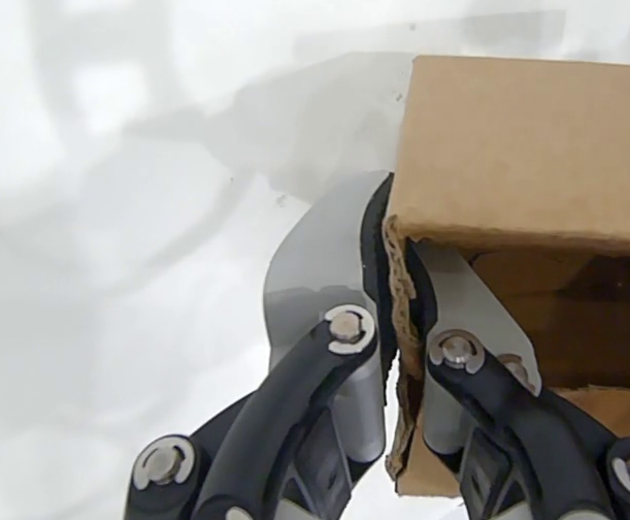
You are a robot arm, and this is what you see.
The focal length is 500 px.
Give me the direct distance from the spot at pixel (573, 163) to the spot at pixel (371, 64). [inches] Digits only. 3
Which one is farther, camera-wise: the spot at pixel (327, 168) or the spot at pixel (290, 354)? spot at pixel (327, 168)
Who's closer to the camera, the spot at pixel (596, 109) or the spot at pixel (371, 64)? spot at pixel (596, 109)
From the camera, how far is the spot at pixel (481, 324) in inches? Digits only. 4
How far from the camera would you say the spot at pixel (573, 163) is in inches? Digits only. 3
